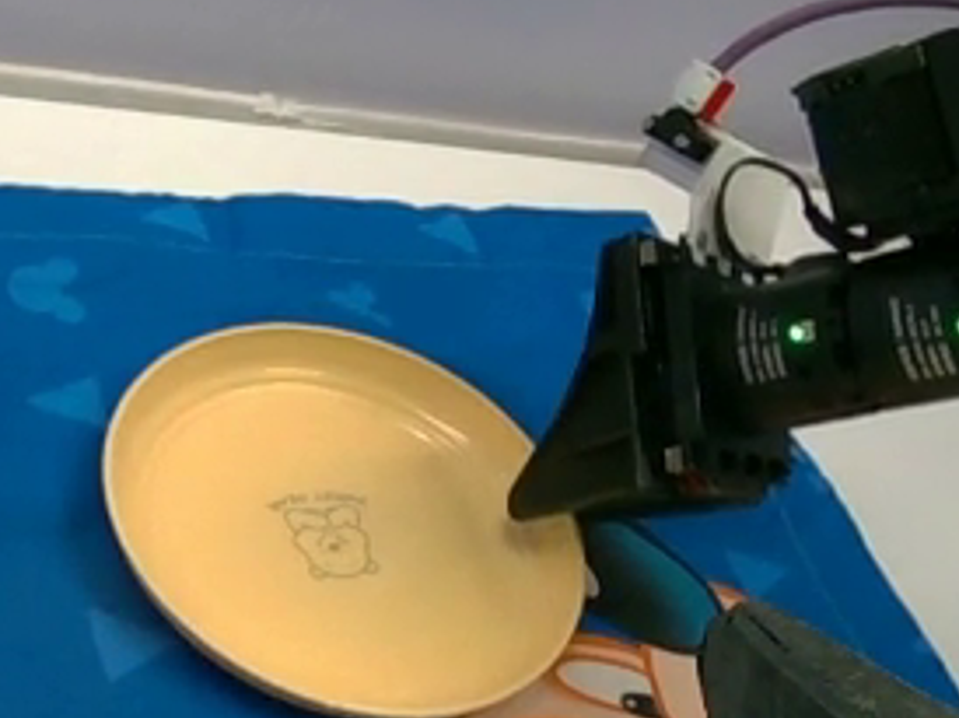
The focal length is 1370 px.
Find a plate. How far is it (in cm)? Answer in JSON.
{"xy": [306, 474], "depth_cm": 56.9}
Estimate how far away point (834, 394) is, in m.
0.48
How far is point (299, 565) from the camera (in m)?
0.54
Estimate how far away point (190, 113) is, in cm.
72.7
